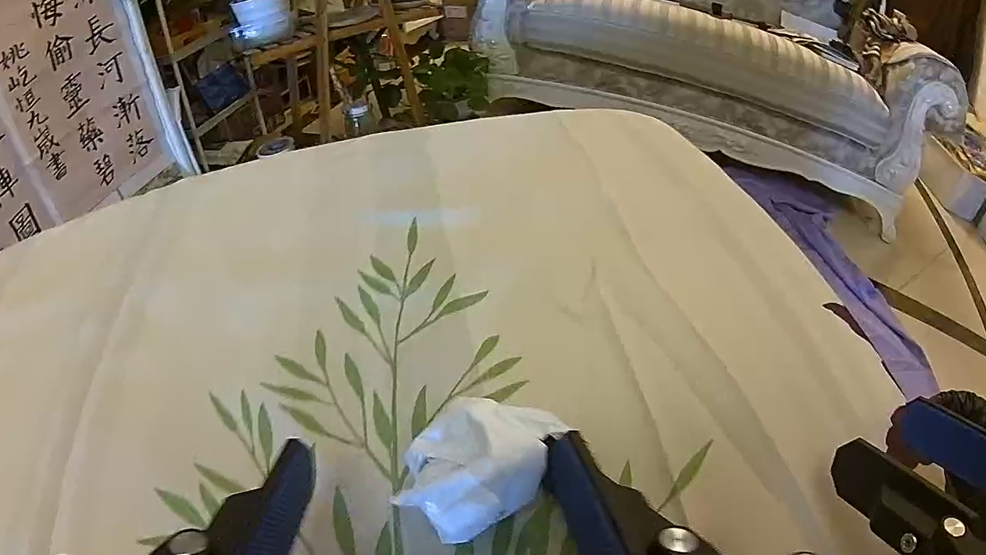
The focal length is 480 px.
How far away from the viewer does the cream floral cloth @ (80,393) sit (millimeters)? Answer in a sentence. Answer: The depth of the cream floral cloth @ (80,393) is 159 mm.
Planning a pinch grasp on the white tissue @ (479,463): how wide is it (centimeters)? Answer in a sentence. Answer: A grasp on the white tissue @ (479,463) requires a jaw opening of about 3.2 cm.
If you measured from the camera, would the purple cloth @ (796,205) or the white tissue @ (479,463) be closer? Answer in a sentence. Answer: Between the purple cloth @ (796,205) and the white tissue @ (479,463), the lens is nearest to the white tissue.
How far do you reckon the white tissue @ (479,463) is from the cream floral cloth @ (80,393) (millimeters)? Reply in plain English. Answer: Straight-line distance, the white tissue @ (479,463) to the cream floral cloth @ (80,393): 165 mm.
